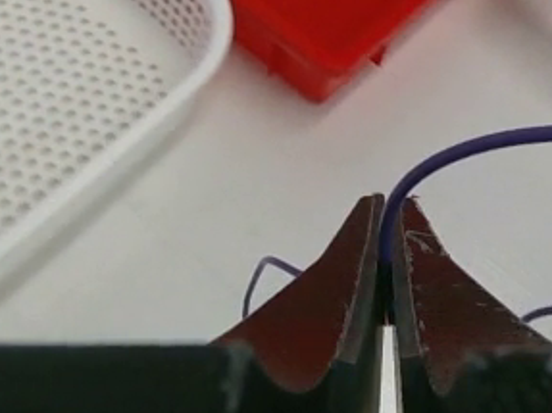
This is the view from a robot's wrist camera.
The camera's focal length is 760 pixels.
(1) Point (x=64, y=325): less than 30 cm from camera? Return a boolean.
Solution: False
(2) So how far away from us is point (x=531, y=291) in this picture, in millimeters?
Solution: Roughly 510 mm from the viewpoint.
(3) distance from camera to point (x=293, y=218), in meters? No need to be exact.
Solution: Roughly 0.52 m.
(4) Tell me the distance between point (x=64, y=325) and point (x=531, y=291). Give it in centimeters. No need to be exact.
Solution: My estimate is 30 cm.
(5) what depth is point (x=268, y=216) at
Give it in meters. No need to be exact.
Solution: That's 0.52 m.
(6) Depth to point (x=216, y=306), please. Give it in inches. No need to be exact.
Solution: It's roughly 19 in from the lens.
